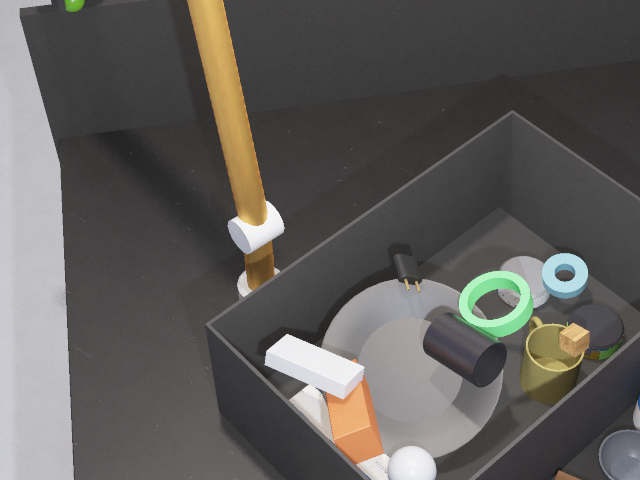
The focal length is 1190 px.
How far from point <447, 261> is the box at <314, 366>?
0.42 meters.
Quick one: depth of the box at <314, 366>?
1.59 meters.
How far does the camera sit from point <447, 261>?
1.92 meters.
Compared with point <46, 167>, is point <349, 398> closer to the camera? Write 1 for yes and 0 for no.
1
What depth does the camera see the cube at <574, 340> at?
1.67 meters.
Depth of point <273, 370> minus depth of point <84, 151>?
-0.32 meters.
